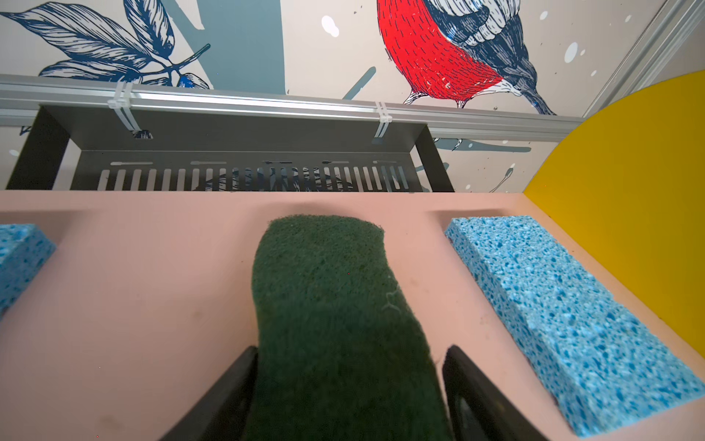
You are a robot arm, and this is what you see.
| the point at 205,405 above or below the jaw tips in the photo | Below. |
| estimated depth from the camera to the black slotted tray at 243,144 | 30.3cm. |
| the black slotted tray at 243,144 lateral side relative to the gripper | Left. |
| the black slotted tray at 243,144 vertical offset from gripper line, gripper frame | 2.3cm up. |
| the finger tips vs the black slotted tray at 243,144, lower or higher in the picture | Lower. |
